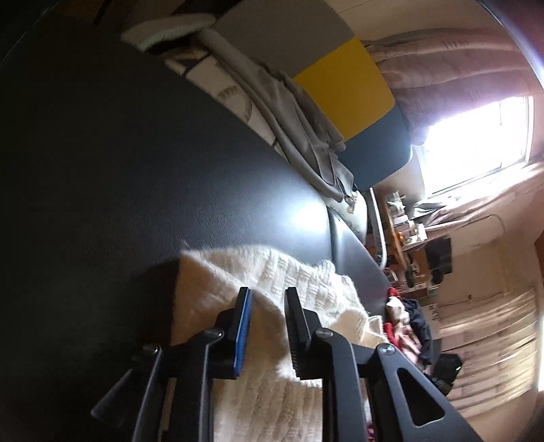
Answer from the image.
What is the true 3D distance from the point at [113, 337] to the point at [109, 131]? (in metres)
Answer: 0.180
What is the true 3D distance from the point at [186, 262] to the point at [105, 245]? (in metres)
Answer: 0.069
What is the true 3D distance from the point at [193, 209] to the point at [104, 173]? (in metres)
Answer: 0.095
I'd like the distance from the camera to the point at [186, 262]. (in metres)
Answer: 0.161
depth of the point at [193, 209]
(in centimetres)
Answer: 19.5
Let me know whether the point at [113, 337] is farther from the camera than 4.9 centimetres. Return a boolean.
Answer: True
